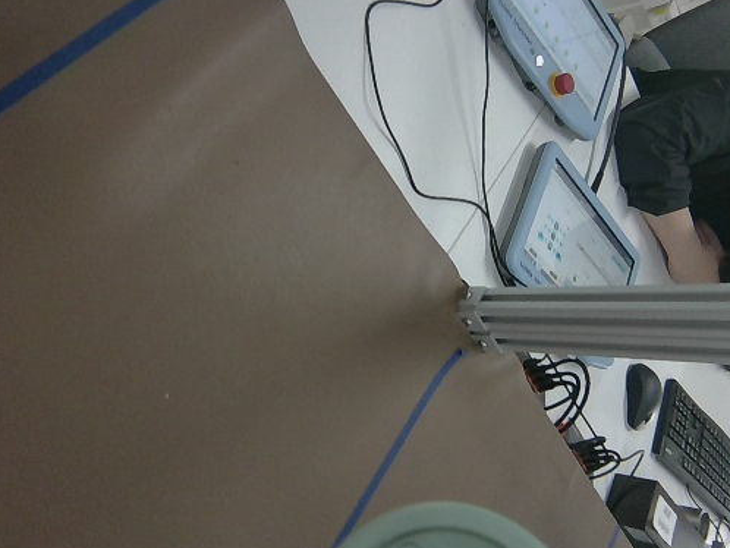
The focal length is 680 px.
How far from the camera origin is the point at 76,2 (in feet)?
1.371

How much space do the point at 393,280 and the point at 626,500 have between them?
0.669m

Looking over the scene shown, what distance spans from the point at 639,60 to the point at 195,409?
1.403 m

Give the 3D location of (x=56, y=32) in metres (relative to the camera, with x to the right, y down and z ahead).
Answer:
(-0.184, -0.144, 0.409)

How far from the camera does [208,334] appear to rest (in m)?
0.472

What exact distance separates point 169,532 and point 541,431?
43.3 centimetres

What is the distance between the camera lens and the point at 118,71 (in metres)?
0.434

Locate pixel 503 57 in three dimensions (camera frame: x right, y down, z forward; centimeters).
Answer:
(18.7, -29.2, 90.5)

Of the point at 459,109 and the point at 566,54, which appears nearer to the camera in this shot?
the point at 459,109

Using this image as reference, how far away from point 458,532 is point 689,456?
1.233 metres

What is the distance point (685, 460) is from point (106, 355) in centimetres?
111.1

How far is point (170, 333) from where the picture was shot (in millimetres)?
453

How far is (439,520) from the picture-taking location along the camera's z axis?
0.160m

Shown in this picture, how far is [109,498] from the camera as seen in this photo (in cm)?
42.4

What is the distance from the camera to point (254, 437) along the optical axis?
19.47 inches

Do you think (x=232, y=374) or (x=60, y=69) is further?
(x=232, y=374)

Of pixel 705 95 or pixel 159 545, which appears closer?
pixel 159 545

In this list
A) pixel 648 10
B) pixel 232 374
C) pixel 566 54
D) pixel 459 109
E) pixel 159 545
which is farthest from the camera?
pixel 648 10

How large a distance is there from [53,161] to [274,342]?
0.636ft

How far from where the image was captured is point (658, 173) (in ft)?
3.510

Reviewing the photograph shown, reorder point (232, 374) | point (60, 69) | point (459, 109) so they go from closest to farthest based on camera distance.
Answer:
point (60, 69) → point (232, 374) → point (459, 109)

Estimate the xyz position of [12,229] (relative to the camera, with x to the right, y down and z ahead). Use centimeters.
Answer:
(-19.9, -2.5, 39.1)

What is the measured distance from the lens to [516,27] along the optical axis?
88.1 cm
